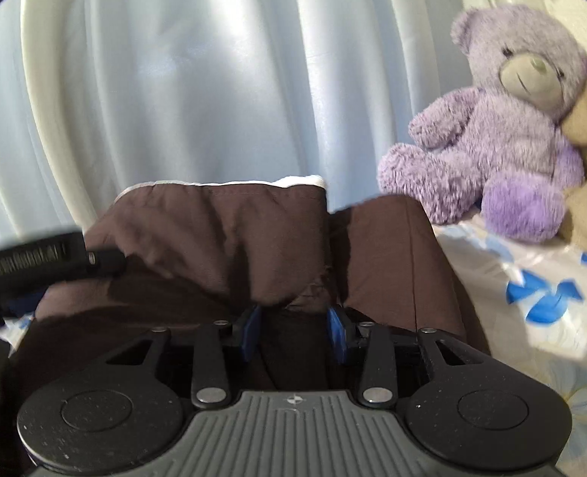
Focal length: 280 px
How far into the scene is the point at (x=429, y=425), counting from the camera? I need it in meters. About 0.042 meters.
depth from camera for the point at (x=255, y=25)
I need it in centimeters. About 30.9 centimeters.
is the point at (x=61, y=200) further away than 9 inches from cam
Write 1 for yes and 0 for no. 1
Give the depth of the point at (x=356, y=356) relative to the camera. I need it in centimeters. About 8.3 centimeters.
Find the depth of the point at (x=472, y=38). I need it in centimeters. About 23.1 centimeters.
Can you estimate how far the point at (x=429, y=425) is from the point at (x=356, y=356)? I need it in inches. About 1.6 inches.
